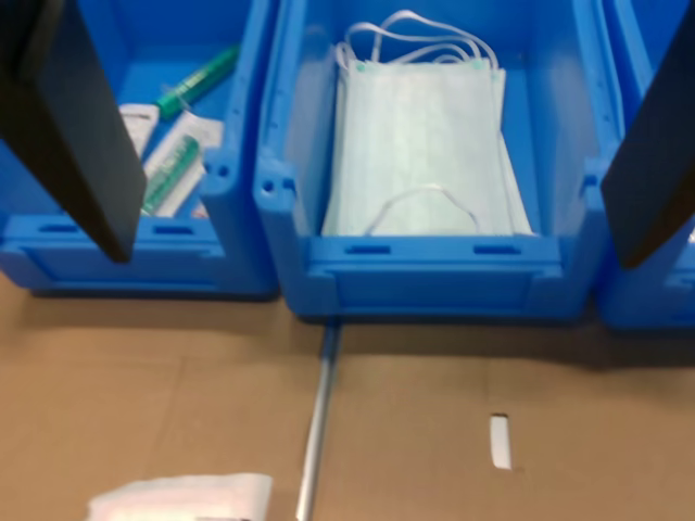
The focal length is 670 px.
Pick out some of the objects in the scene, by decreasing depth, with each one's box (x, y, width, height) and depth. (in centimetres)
- white package: [144, 112, 80, 105]; 44.9 cm
- white package: [119, 104, 41, 53]; 44.9 cm
- white package: [191, 202, 19, 17]; 41.6 cm
- face mask: [324, 12, 206, 224]; 41.0 cm
- blue plastic bin: [254, 0, 368, 319]; 33.7 cm
- blue plastic bin: [0, 0, 278, 298]; 33.2 cm
- blue plastic bin: [597, 0, 98, 329]; 29.9 cm
- white package: [87, 473, 186, 48]; 26.2 cm

